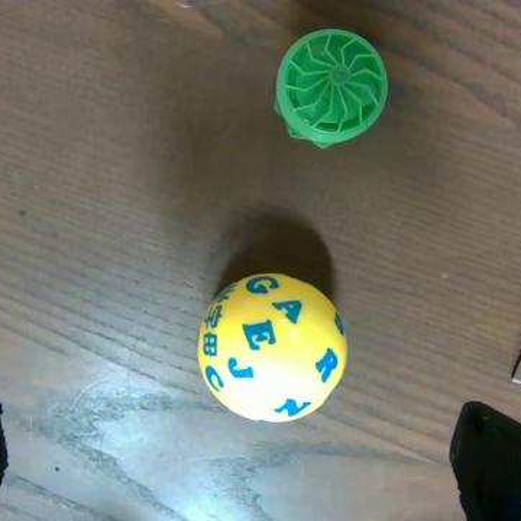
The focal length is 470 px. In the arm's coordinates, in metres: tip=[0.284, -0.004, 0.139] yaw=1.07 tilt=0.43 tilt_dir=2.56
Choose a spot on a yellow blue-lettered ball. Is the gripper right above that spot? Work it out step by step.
Yellow blue-lettered ball: at (271, 332)
Spot straight below the gripper: (210, 336)
Error right in the image ≈ 0.024 m
Error up in the image ≈ 0.004 m
Image right, in the arm's axes = (cos(yaw), sin(yaw)) = (cos(1.07), sin(1.07)) = (0.480, 0.877)
Image up, in the arm's axes = (-sin(yaw), cos(yaw)) = (-0.877, 0.480)
Move = error right × image right + error up × image up = 0.024 × (0.480, 0.877) + 0.004 × (-0.877, 0.480) = (0.008, 0.023) m
Goal = tip + move = (0.284, -0.004) + (0.008, 0.023) = (0.292, 0.019) m
Length of the move = √(0.008² + 0.023²) = 0.024 m
Lined up (within 0.02 m)? 0.024 ≥ 0.02, so no
